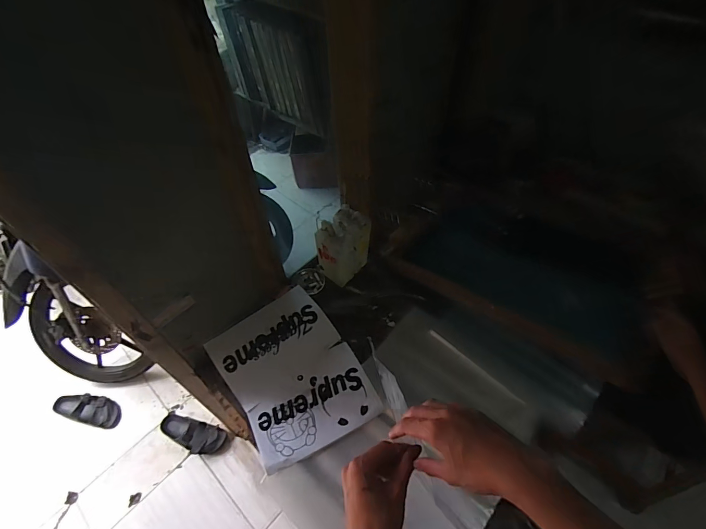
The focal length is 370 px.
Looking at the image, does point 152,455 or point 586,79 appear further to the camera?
point 152,455

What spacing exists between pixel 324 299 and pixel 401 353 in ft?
0.922

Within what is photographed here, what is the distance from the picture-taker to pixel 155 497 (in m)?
1.390

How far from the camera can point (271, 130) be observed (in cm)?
253.8

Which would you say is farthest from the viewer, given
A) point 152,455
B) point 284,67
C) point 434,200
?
point 284,67

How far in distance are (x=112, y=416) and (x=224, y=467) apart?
0.573 metres

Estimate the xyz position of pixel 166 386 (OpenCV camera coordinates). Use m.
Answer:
(-0.822, 0.538, 1.623)

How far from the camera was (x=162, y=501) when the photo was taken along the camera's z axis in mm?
1380

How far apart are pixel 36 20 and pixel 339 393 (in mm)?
892

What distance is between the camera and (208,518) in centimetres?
134.0

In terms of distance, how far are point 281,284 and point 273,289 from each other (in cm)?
4.1

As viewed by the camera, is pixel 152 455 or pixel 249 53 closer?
pixel 152 455

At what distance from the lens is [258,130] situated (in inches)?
101.59

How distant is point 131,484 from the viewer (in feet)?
4.619

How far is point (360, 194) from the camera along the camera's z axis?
120.1 centimetres

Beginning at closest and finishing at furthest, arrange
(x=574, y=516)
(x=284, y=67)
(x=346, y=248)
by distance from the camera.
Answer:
1. (x=574, y=516)
2. (x=346, y=248)
3. (x=284, y=67)

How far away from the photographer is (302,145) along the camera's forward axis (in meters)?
2.197

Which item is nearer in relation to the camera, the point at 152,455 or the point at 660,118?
the point at 660,118

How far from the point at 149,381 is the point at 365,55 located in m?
1.579

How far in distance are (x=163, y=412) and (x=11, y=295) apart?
2.453 ft

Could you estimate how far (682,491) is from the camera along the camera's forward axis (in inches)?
49.83

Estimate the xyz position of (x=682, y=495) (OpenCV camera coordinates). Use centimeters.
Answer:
(113.6, 79.9, 126.7)

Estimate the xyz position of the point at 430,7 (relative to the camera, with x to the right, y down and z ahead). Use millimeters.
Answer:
(231, -772, 1099)
